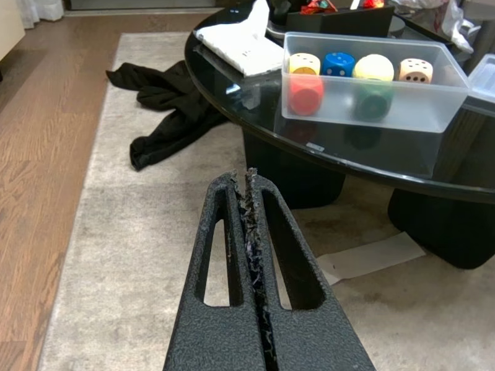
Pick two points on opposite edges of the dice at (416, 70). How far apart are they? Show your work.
Real span ≈ 5.0 cm
Edges: (399, 68), (432, 72)
Span in the image = √((432 - 399)² + (72 - 68)²) = 33 px
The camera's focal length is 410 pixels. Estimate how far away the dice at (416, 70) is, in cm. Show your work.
Depth = focal length × real span / span in the image = 410 × 5.0 / 33 = 62.1 cm
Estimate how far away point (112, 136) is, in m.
1.335
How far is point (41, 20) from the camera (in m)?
2.170
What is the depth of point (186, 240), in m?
0.975
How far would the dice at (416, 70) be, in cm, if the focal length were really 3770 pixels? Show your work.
Depth = focal length × real span / span in the image = 3770 × 5.0 / 33 = 571.2 cm
